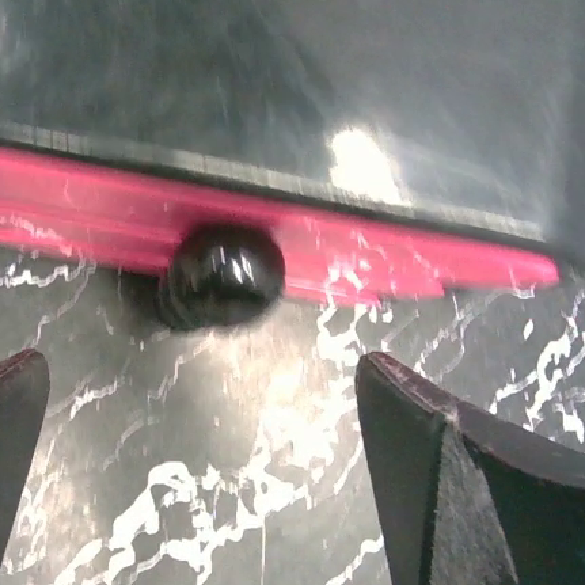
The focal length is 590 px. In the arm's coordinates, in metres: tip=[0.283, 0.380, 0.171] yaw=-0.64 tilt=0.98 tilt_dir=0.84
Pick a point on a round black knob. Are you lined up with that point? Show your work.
Round black knob: pixel (223, 273)
Going straight down, the gripper lands at: (169, 358)
Gap right in the image: about 0.005 m
Gap up in the image: about 0.021 m
Image right, in the arm's axes = (cos(yaw), sin(yaw)) = (cos(-0.64), sin(-0.64)) = (0.802, -0.597)
Image up, in the arm's axes = (-sin(yaw), cos(yaw)) = (0.597, 0.802)
Move = gap right * image right + gap up * image up = 0.005 * (0.802, -0.597) + 0.021 * (0.597, 0.802) = (0.017, 0.014) m
Goal = tip + move = (0.283, 0.380) + (0.017, 0.014) = (0.300, 0.394) m
Distance to move = sqrt(0.017^2 + 0.014^2) = 0.022 m
Lined up (within 0.02 m)? 0.022 >= 0.02, so no
